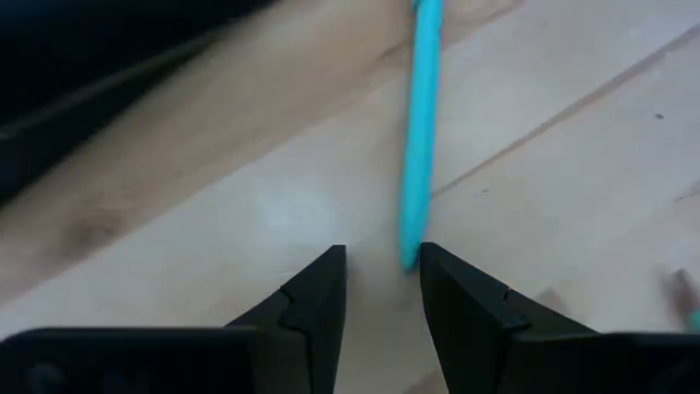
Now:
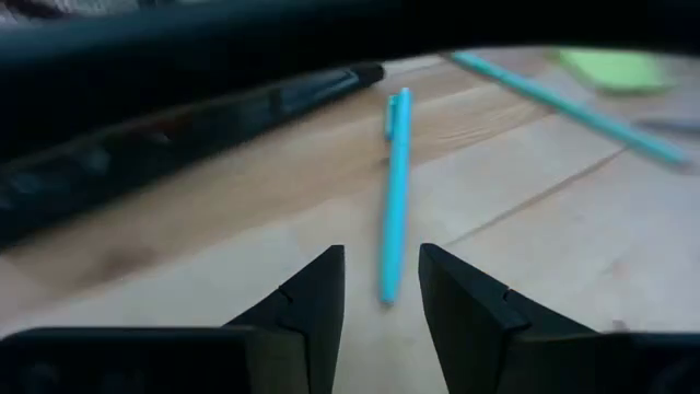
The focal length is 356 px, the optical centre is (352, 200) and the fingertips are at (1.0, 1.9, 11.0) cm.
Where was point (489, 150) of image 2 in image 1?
out of view
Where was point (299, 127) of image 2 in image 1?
[279, 7]
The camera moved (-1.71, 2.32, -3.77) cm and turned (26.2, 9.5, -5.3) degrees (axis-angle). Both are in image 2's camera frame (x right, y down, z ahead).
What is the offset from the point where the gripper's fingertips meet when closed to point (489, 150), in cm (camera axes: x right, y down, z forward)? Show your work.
Match in image 1: out of view, so can't triangulate
Depth ≈ 20.1 cm
Right of the camera = (x - centre x) · depth / focal length = (489 - 352) · 20.1 / 356 = 7.7 cm
Down from the camera = (y - centre y) · depth / focal length = (150 - 200) · 20.1 / 356 = -2.8 cm
Offset = (right, down, depth) - fingertips = (7.7, -2.8, 20.1) - (1.0, 1.9, 11.0) = (6.7, -4.7, 9.1) cm
Would closing now pinch that exact spot? no
